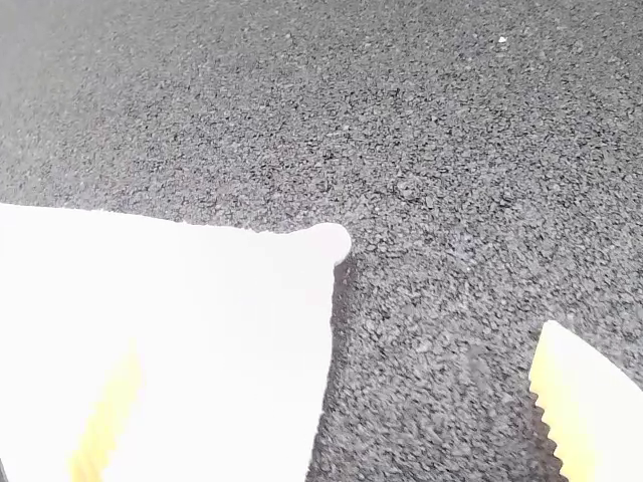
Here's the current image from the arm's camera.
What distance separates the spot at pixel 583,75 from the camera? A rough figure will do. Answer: ~6 in
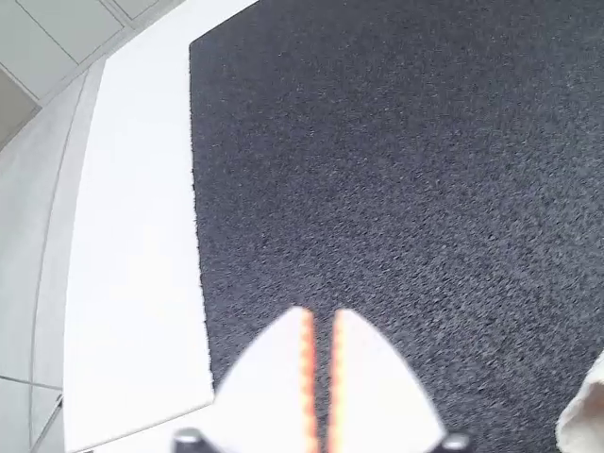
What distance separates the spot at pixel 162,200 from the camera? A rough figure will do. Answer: ~20 in
